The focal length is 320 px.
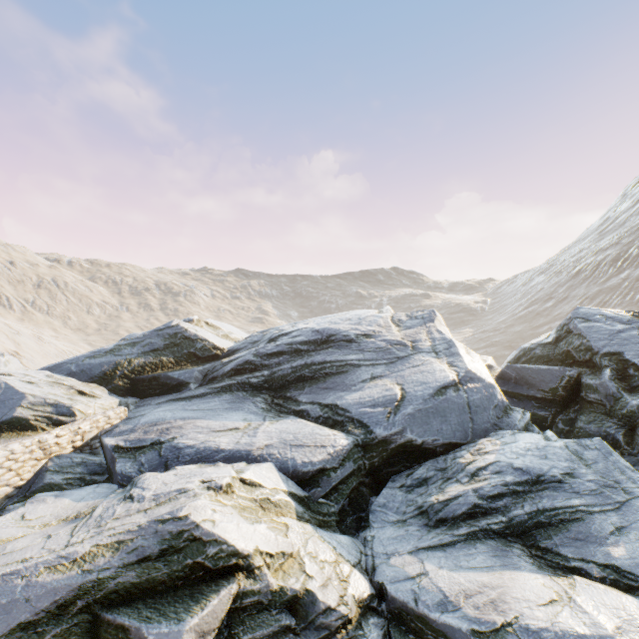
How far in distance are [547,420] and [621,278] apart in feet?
254

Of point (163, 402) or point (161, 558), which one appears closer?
point (161, 558)

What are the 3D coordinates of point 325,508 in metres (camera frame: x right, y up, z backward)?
(0.17, -4.89, -8.26)

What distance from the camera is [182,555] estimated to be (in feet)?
16.7

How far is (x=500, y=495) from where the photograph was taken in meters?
7.36

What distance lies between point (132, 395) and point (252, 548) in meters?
13.5

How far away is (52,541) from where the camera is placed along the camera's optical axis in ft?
18.4

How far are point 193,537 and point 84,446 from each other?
9146mm

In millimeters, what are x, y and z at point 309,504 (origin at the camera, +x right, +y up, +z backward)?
(-263, -4651, -8023)

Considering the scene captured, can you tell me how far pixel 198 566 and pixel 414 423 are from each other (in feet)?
21.6

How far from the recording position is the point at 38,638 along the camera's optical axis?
4.25 metres

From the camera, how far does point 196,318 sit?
21.1 metres

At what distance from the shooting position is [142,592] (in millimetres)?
4801

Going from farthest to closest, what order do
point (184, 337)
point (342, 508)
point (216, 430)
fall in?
point (184, 337), point (216, 430), point (342, 508)

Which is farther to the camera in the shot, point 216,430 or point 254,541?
point 216,430

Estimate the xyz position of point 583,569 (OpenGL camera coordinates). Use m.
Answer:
(4.73, -4.48, -5.72)

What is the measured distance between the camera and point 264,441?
923cm

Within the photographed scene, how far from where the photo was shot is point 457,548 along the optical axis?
263 inches

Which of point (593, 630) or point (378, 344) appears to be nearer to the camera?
point (593, 630)

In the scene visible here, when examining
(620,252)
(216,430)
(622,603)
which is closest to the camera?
(622,603)

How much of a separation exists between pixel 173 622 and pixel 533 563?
6.29 metres

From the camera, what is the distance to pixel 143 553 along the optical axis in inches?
196

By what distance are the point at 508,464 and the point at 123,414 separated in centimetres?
1383
